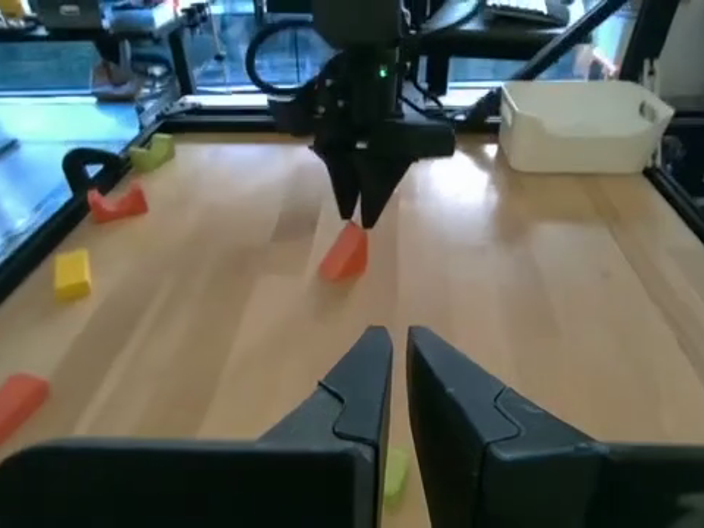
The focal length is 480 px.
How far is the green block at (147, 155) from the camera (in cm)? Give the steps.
True size ≈ 6.7 cm
Edges: (132, 164), (171, 142)
Apparent size = sqrt((171 - 132)^2 + (164 - 142)^2) = 45 px
Depth = focal length * true size / apparent size = 480 * 6.7 / 45 = 71.5 cm
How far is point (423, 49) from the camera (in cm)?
107.0
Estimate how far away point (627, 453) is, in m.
0.04
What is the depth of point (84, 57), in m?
3.46
